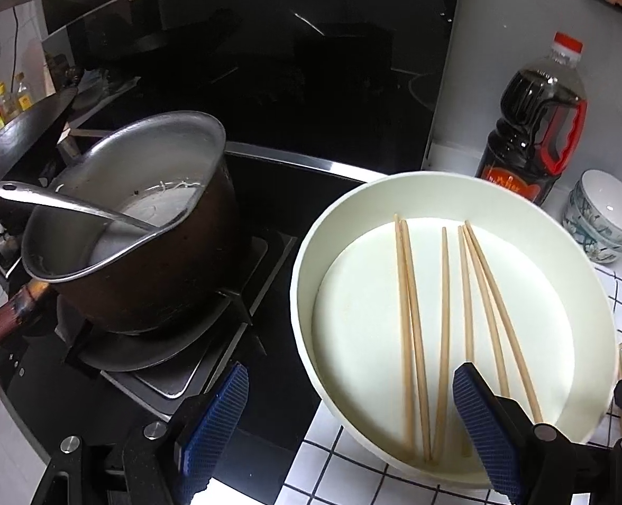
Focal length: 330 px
The 3D distance between pixel (343, 327) and pixel (149, 165) comes to 25.4 centimeters.
Looking through the camera, pixel (386, 410) is about 22.1 centimeters away.
The range from the camera to pixel (343, 327) is 26.8 centimeters.
The range from the camera to pixel (149, 165) is 30.5 centimeters.
From the viewpoint of this photo, pixel (113, 405) is 24.6 centimeters away.
Relative to the camera, pixel (600, 115) sits at a depth of 27.0 centimeters.
Relative to the camera, pixel (108, 150) sits at a depth of 27.4 centimeters.
The estimated depth of pixel (263, 10) from the camera is 31.4 centimeters.
